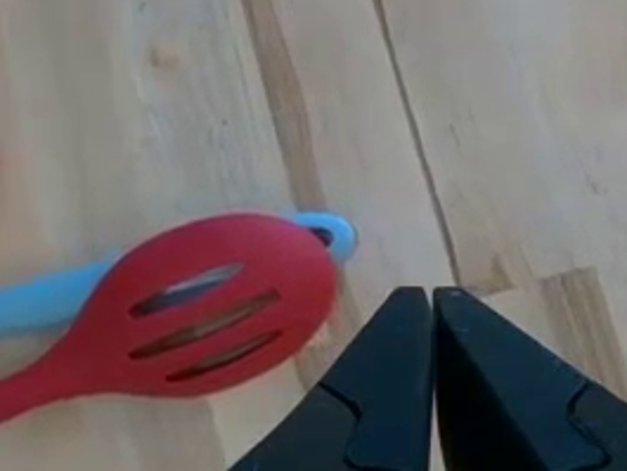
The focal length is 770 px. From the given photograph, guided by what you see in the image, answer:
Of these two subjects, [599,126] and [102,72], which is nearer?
[599,126]

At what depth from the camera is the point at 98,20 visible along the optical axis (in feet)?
0.900

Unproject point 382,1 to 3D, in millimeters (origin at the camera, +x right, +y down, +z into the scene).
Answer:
(24, -79, 257)

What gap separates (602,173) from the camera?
240mm

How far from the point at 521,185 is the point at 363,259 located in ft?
0.185

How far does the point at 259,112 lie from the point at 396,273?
0.071 metres

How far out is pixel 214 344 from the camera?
0.780 feet

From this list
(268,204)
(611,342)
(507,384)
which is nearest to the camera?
(507,384)

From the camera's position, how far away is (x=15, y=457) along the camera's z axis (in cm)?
26.7

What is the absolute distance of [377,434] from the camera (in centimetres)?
6.6

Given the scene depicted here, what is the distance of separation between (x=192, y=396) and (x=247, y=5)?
0.131 metres

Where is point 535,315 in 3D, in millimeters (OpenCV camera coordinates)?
(71, 25, 241)

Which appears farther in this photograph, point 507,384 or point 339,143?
point 339,143

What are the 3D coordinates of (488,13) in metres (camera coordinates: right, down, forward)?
(0.059, -0.074, 0.250)

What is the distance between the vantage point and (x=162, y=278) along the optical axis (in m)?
0.236

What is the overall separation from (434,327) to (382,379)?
0.018m

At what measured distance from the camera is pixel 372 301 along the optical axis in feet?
0.821

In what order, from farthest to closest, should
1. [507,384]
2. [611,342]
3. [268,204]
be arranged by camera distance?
1. [268,204]
2. [611,342]
3. [507,384]

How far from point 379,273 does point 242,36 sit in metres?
0.094

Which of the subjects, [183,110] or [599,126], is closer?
[599,126]

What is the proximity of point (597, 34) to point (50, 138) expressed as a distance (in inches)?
7.45

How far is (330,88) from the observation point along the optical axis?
0.846 feet

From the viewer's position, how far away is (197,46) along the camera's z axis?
0.267m
